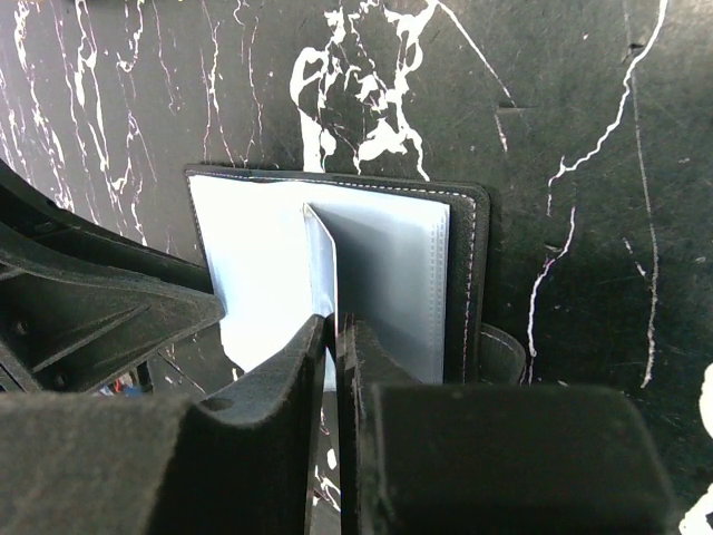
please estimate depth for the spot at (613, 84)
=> 9cm
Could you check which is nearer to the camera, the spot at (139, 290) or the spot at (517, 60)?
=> The spot at (517, 60)
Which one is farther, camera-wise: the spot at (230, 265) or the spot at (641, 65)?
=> The spot at (230, 265)
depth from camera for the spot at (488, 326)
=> 13cm
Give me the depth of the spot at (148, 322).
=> 20cm
